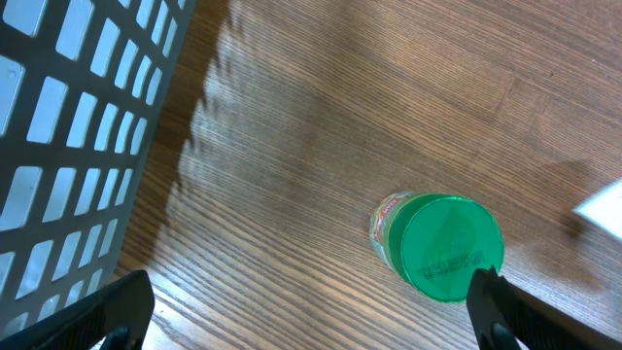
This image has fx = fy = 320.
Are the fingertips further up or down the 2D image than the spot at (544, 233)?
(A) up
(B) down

(B) down

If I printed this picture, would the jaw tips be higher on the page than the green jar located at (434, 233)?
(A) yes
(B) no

(B) no

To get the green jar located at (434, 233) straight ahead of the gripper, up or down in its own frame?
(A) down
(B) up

(A) down

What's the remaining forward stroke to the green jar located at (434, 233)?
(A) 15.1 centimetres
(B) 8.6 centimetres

(B) 8.6 centimetres

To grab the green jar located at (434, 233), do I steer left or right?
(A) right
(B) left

(A) right

